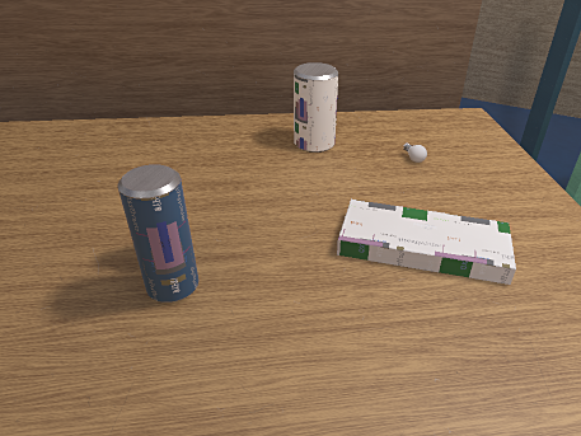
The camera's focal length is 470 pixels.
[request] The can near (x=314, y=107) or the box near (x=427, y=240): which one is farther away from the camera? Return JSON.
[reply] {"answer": "can"}
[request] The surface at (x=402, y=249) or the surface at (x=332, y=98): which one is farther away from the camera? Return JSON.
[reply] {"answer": "surface at (x=332, y=98)"}
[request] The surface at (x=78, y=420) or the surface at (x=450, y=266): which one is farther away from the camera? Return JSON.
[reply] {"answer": "surface at (x=450, y=266)"}
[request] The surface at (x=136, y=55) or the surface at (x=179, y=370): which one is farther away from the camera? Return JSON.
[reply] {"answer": "surface at (x=136, y=55)"}
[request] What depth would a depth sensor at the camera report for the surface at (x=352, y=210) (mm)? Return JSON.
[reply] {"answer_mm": 567}
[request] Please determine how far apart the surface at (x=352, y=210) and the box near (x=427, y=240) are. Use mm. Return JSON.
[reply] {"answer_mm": 99}
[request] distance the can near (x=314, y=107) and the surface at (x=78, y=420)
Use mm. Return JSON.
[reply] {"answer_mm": 486}
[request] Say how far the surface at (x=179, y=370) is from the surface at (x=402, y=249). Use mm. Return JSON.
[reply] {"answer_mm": 256}
